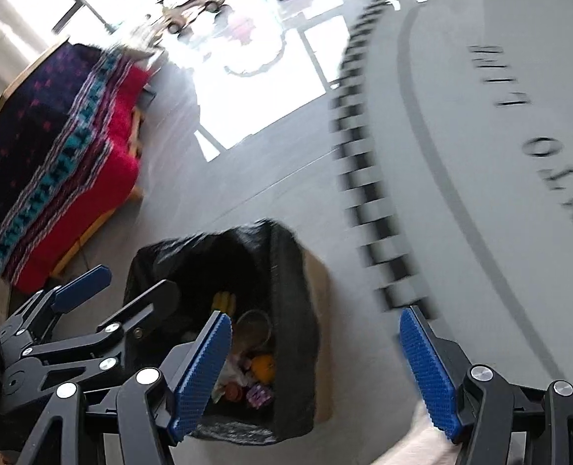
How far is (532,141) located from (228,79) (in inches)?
51.26

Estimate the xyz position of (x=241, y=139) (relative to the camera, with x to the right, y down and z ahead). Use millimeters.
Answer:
(-147, -295, 933)

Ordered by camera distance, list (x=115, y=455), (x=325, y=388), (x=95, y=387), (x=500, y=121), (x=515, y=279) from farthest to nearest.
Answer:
(x=115, y=455) > (x=325, y=388) > (x=500, y=121) > (x=515, y=279) > (x=95, y=387)

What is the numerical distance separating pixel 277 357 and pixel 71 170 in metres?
0.871

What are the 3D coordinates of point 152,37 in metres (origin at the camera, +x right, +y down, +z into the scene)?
(-0.968, -1.347, 1.645)

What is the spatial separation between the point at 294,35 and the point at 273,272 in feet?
3.917

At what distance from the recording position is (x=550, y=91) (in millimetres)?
133

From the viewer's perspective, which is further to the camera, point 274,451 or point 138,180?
point 138,180

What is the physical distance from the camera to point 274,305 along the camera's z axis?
39.1 cm

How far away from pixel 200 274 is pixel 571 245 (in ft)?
1.747

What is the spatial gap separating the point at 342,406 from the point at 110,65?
63.89 inches

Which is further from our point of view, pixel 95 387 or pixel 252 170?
pixel 252 170

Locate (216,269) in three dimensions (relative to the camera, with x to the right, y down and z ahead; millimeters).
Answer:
(-126, 65, 533)

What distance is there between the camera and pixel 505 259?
0.378 ft

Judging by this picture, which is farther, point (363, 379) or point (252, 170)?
point (252, 170)

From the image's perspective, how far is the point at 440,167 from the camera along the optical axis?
0.492 feet

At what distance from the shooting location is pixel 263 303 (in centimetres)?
57.4

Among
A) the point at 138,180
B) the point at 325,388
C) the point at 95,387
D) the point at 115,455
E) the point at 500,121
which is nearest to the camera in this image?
the point at 95,387

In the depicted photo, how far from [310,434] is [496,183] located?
54.8cm

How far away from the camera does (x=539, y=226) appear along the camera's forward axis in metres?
0.112

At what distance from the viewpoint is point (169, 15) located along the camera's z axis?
1901mm

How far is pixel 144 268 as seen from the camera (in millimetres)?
563

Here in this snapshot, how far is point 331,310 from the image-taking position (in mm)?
575
